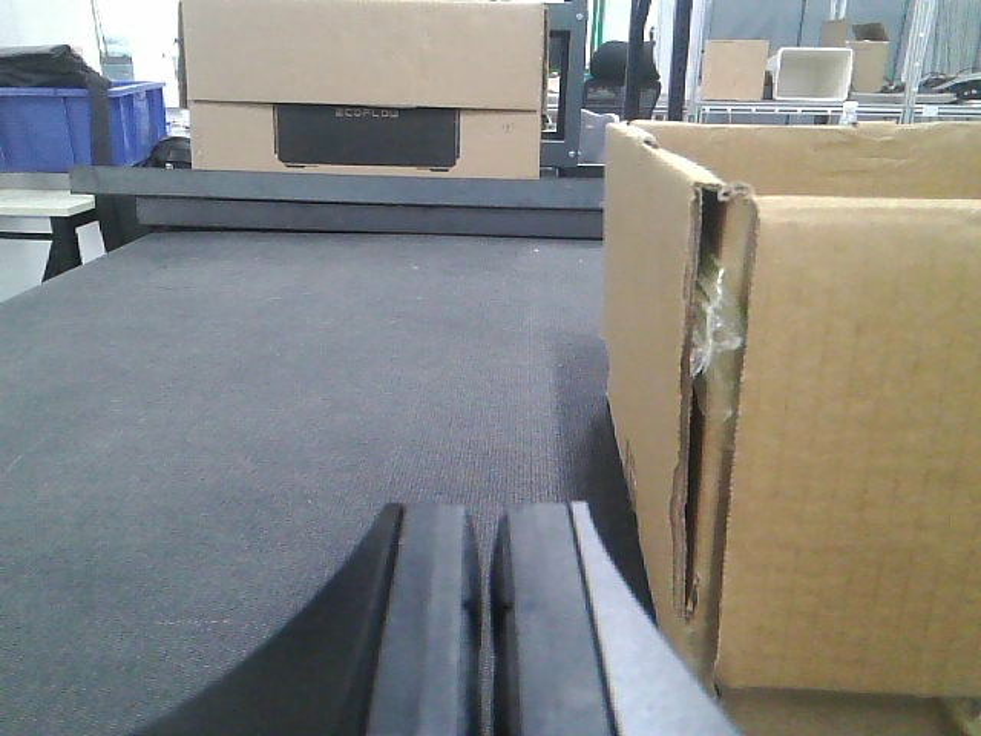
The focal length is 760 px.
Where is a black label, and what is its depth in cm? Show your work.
Position in the image: (314, 134)
Edge pixels: (276, 134), (456, 138)
Span in pixels = √((456 − 276)² + (138 − 134)²) = 180 px
Physical span ≈ 24.8 cm
Depth = focal length × physical span ÷ span in pixels = 760 × 24.8 ÷ 180 = 104.7 cm
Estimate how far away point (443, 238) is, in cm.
103.2
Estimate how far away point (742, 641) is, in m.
0.242
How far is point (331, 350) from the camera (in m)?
0.630
